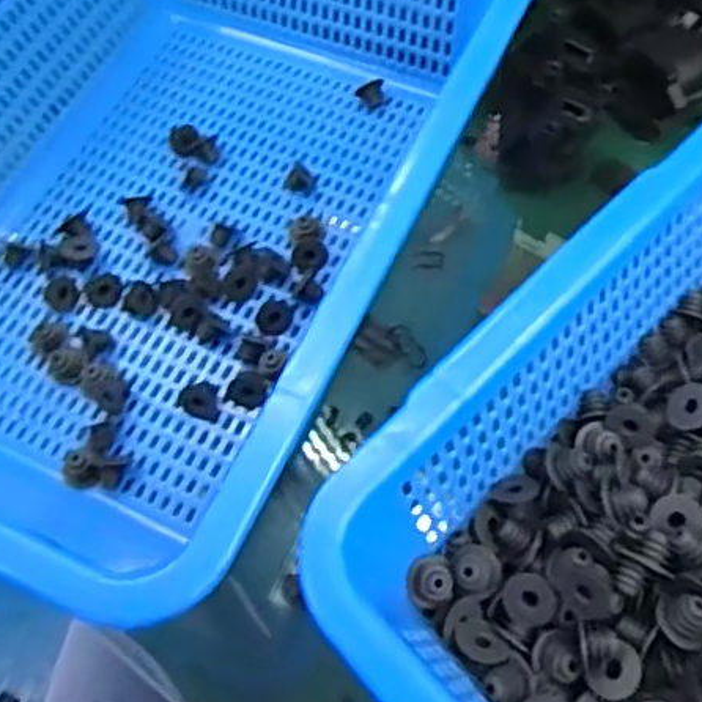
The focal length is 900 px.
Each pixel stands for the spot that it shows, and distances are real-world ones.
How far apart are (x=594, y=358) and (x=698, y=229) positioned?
0.080 metres

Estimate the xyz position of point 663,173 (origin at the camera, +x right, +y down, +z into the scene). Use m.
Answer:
(0.139, -0.079, 0.386)

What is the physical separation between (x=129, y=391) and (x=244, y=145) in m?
0.167

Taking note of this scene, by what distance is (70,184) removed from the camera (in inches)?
22.04

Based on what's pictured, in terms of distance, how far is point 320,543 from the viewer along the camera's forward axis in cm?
33.9

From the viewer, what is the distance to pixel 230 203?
0.544 metres

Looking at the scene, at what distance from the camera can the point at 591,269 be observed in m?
0.375

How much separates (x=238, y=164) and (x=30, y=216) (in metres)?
0.129

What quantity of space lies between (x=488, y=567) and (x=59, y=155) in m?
0.374

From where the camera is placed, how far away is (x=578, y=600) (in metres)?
0.362

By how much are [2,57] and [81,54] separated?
59 mm

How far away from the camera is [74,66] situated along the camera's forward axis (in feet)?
1.868

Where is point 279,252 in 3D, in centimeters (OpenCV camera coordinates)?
(-4.0, -5.9, 52.0)

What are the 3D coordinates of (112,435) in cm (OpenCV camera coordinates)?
(-12.1, 4.0, 48.6)

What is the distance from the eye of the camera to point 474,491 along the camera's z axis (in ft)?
1.320

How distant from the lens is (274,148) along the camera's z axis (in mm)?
555

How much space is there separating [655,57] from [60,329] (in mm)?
374

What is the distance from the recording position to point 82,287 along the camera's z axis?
52.1cm
